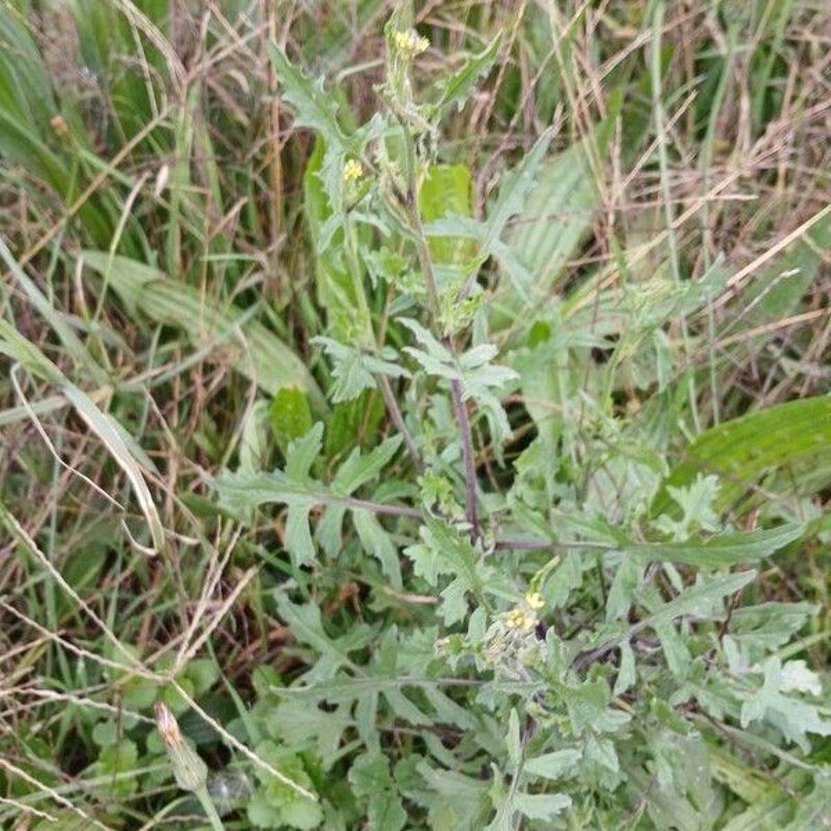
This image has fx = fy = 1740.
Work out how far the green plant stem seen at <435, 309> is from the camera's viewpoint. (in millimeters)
542 millimeters
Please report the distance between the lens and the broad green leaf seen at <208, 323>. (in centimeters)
70.3 centimeters
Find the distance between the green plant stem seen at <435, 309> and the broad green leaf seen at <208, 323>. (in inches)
7.2 inches
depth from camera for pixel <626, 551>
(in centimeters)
56.8 centimeters
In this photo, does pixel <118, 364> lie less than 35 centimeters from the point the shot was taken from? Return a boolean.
False
